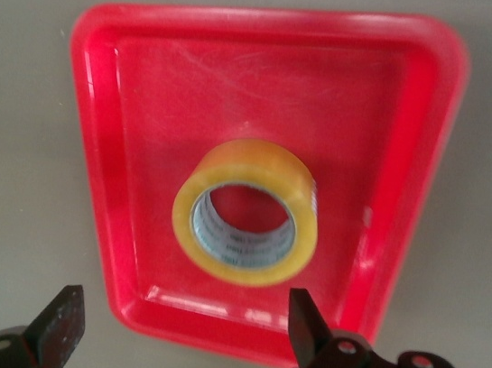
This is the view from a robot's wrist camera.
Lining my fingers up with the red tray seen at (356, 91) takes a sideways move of 11.4 cm right.
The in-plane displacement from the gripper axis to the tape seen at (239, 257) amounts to 3.5 cm right and 3.1 cm down.
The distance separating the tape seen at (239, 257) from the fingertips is 13.8 cm.
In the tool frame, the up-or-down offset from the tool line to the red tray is 10.5 cm up.
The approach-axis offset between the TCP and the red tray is 9.7 cm.
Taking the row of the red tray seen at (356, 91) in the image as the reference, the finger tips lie below it.
